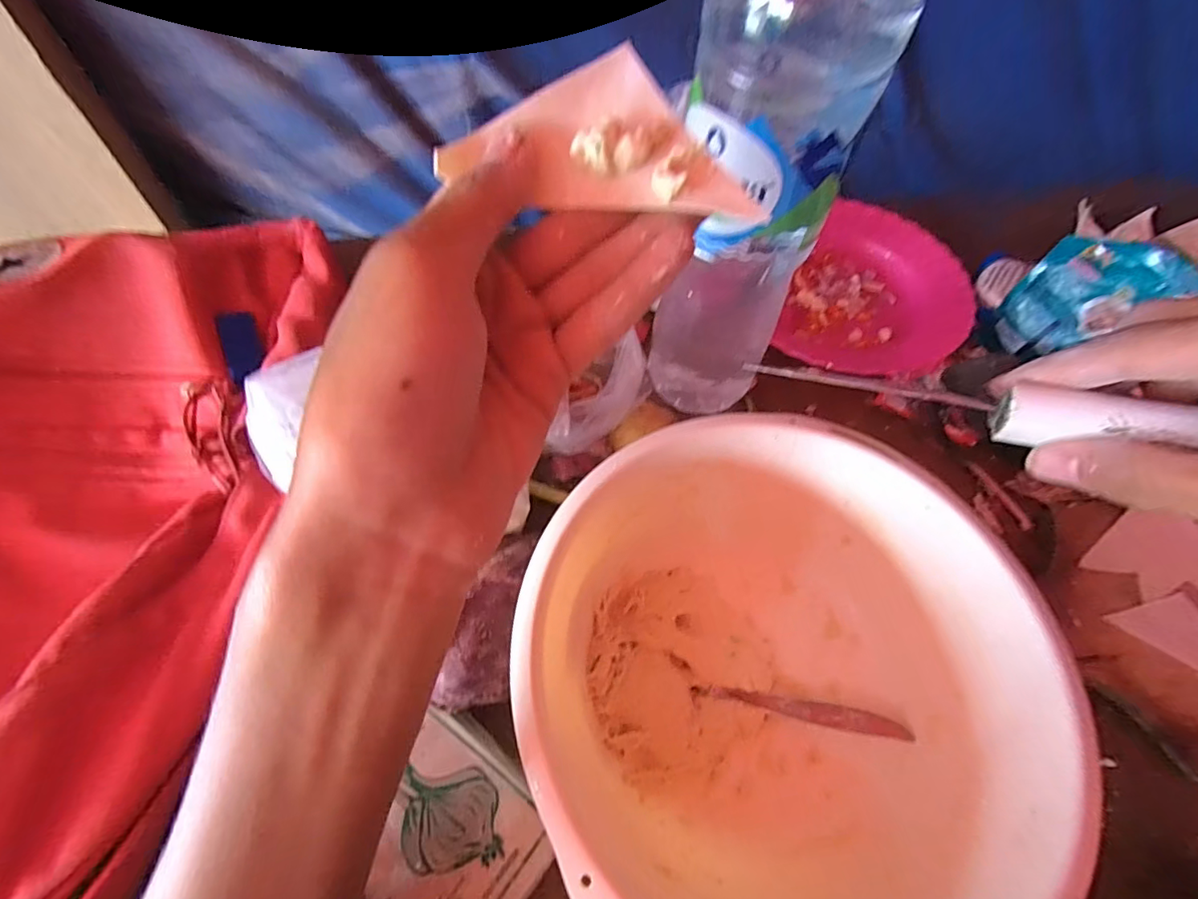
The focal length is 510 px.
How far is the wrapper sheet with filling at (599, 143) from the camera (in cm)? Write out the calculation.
Endpoints: (435, 177), (752, 196)
Actual size ≈ 9.7 cm
Size in pixels = sqrt((752 - 435)^2 + (196 - 177)^2) = 318 px
Depth = focal length * actual size / size in pixels = 510 * 9.7 / 318 = 15.6 cm
